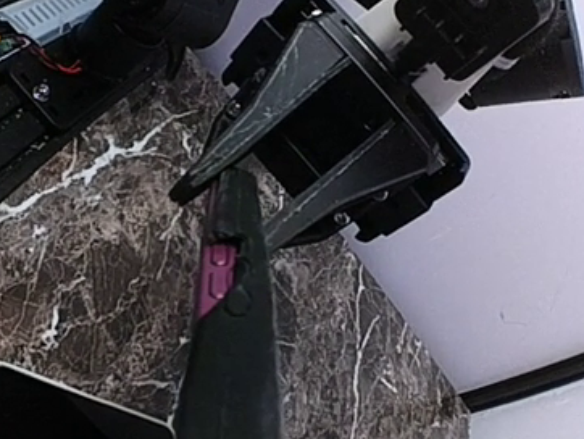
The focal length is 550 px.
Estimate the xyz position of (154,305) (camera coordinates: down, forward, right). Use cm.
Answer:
(6.6, 41.0, -10.5)

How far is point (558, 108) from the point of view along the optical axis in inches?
23.85

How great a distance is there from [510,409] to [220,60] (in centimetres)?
69.9

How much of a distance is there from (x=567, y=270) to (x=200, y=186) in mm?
707

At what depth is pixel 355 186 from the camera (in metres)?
0.183

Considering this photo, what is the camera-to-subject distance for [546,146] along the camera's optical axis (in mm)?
635

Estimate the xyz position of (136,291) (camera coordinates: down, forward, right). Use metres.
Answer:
(0.054, 0.403, -0.117)

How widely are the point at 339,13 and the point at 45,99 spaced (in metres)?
0.277

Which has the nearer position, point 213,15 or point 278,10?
point 278,10

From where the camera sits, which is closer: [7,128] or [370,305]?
[7,128]

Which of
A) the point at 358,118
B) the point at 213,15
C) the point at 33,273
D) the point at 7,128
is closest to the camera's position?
the point at 358,118

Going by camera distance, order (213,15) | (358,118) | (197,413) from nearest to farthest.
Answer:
1. (197,413)
2. (358,118)
3. (213,15)

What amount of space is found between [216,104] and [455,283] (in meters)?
0.427

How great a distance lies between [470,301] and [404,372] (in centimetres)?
16.6

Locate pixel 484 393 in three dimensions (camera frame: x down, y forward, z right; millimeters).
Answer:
(286, 872, 333)

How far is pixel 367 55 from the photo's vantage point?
0.205 meters

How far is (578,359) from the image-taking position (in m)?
0.795

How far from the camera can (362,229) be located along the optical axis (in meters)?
0.250

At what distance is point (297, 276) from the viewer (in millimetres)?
588

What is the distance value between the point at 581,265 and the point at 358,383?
0.373 meters

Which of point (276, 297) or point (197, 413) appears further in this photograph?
point (276, 297)

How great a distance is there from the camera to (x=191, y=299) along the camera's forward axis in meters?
0.446

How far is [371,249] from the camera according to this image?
779mm
